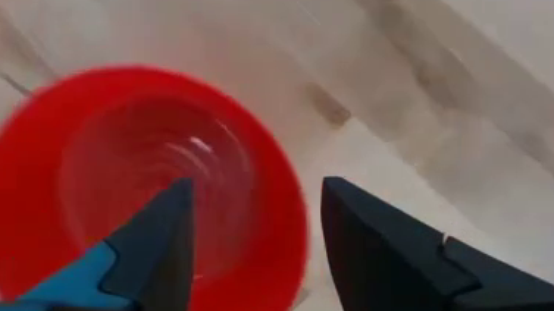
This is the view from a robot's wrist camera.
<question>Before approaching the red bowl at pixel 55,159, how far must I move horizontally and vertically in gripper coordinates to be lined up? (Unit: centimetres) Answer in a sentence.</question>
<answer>The gripper should go 7.9 centimeters left and 2.6 centimeters down.</answer>
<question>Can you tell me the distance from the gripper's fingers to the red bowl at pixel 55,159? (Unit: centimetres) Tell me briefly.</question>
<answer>11.7 centimeters from the fingertips.</answer>
